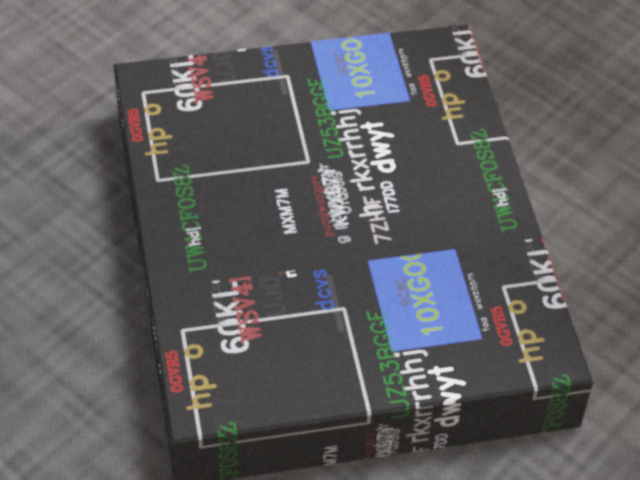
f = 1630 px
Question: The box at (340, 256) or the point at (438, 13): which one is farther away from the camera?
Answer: The point at (438, 13)

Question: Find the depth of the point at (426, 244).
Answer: 18.4 in

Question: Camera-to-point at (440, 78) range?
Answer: 20.0 in

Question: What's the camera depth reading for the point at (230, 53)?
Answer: 20.2 in

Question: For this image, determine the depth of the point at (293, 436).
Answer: 17.0 in

